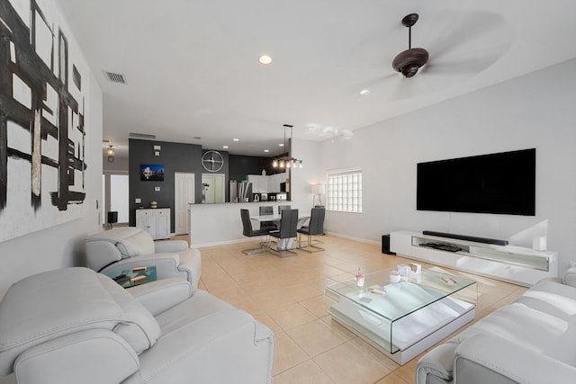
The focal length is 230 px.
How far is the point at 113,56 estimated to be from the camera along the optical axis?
2.65 meters

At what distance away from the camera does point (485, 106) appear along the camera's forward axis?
11.8 feet

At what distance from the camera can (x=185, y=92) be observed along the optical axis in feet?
11.8

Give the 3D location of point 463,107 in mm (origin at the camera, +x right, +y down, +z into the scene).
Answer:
(2964, -1432, 3857)

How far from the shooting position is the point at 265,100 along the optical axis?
12.8 ft

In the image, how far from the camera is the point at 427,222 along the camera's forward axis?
4.39 metres

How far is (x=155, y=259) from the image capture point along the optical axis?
2.18 meters

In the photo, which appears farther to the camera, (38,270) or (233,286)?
(233,286)

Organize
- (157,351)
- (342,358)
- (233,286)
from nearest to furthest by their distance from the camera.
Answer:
1. (157,351)
2. (342,358)
3. (233,286)

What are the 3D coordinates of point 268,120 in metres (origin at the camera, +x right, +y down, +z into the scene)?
(-0.43, -1.57, 5.02)

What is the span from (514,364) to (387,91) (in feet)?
12.0

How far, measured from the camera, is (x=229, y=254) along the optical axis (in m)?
4.72

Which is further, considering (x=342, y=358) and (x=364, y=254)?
(x=364, y=254)

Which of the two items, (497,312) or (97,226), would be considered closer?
(497,312)

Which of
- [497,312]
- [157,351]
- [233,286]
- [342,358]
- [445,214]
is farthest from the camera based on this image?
[445,214]

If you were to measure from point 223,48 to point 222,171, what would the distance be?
6.14m

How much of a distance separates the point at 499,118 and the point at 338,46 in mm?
2885

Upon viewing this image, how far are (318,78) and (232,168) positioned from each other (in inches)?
256

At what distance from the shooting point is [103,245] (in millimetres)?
2129

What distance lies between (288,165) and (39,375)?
5.09 meters

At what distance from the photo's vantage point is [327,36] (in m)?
2.34

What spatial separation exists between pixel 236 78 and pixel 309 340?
3252 mm

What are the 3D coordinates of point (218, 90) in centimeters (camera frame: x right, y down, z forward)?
(-108, -158, 354)
